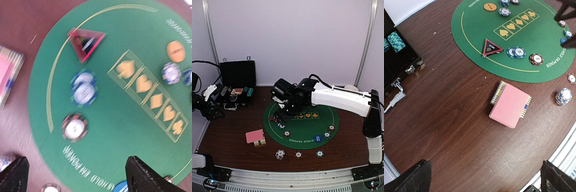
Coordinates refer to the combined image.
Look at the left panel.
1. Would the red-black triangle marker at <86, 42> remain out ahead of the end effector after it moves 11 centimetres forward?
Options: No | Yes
Yes
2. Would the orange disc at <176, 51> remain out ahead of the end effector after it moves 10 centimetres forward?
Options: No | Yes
Yes
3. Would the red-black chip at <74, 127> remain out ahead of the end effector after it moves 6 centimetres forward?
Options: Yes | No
Yes
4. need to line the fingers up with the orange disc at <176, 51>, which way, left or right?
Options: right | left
right
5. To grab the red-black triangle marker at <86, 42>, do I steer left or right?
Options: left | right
right
